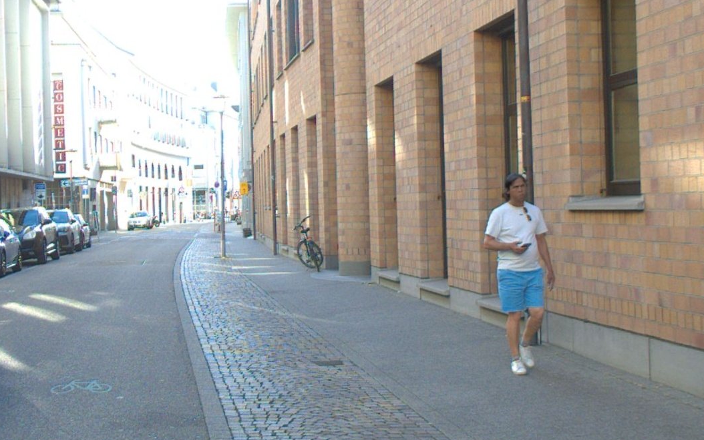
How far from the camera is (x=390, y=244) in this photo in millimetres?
19554

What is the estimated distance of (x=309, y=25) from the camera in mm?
26835

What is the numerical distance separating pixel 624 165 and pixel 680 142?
2087 mm

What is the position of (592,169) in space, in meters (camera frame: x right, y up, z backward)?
(2.33, 0.47, -10.72)

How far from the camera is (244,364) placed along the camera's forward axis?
10744 mm

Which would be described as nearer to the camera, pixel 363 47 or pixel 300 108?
pixel 363 47

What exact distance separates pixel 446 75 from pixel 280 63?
18.3 meters

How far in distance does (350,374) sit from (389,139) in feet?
32.4

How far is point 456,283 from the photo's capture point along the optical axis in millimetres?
14960

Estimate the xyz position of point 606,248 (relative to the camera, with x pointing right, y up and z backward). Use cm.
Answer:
(231, -24, -1006)

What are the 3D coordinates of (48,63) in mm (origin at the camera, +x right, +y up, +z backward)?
(-16020, 7884, -55863)

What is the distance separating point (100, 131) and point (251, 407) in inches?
2805

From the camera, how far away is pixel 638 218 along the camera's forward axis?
941 cm

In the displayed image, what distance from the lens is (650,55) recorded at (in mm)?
9055

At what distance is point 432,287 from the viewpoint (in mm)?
16089

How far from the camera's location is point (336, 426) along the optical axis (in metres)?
7.83

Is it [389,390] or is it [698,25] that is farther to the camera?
[389,390]

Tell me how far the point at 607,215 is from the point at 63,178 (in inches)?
1916

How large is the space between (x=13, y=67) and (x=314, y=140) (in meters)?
23.9

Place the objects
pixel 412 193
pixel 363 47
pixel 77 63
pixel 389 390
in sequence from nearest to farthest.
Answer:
pixel 389 390
pixel 412 193
pixel 363 47
pixel 77 63

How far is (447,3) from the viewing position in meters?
14.9

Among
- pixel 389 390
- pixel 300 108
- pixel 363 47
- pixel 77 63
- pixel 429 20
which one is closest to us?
pixel 389 390

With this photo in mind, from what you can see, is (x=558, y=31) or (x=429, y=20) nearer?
(x=558, y=31)
